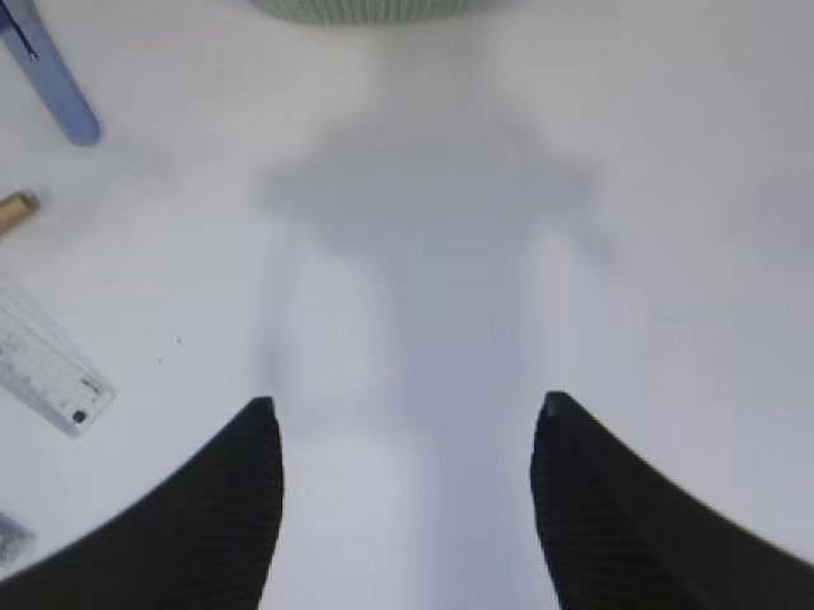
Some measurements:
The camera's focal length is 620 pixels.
After spinning the image a half circle, would the blue scissors lie right or left of centre?
A. right
B. left
=> A
Suppose another picture is butted against this photo's left edge. Is the blue scissors nearer that shared border than the opposite edge?
A. yes
B. no
=> A
